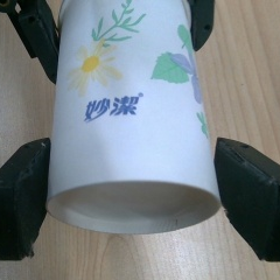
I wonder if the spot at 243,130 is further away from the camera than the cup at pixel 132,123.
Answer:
Yes.
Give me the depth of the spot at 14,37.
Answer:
6.6 inches.
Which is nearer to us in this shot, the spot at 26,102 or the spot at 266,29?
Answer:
The spot at 26,102.
